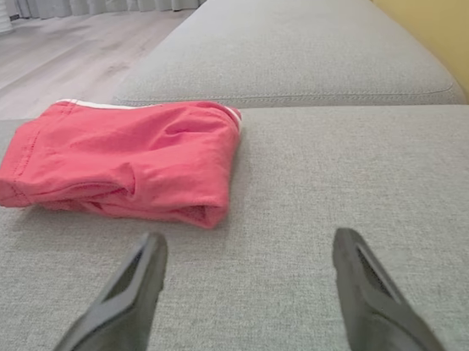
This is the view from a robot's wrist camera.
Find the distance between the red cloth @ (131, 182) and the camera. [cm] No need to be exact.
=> In camera coordinates, the red cloth @ (131, 182) has a depth of 23 centimetres.
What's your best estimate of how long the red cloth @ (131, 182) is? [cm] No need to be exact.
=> From one end to the other, the red cloth @ (131, 182) is roughly 15 centimetres.
